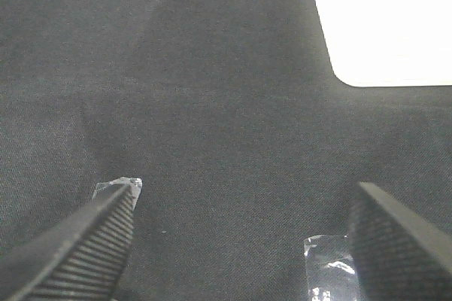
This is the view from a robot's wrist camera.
Question: Tell me the gap between the fingertips and the dark grey cloth at 171,66. Answer in centimeters. No need to be exact. Tell me briefly.
Answer: The fingertips are 42 cm from the dark grey cloth at 171,66.

